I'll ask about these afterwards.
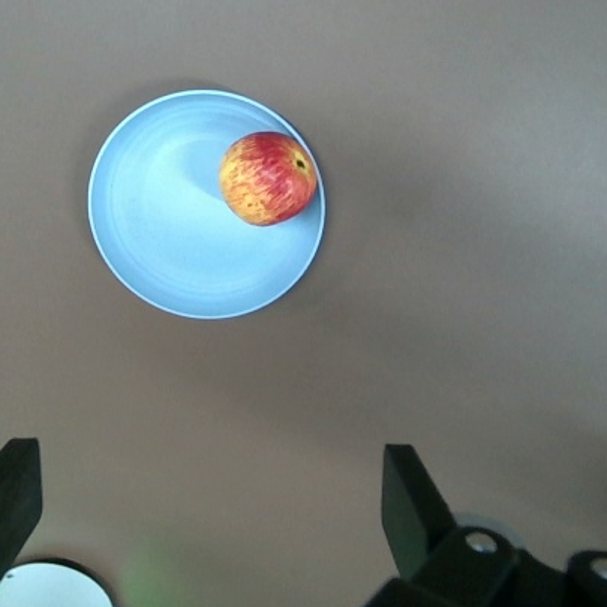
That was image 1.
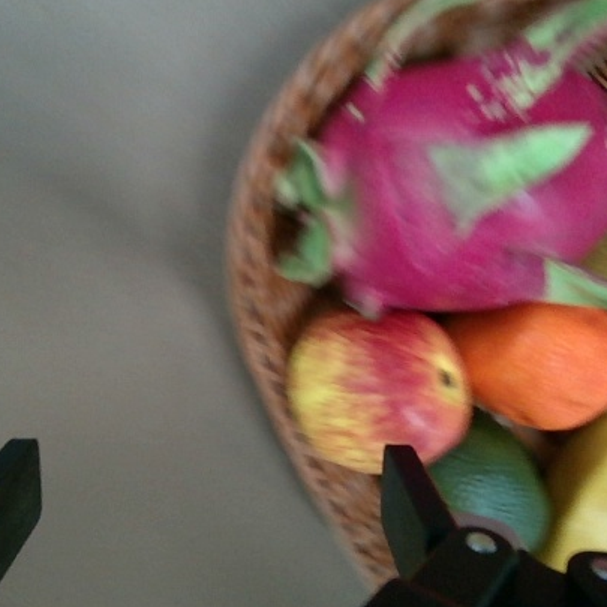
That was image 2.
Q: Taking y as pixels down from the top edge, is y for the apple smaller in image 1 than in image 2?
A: yes
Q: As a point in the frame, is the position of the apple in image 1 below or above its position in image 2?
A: above
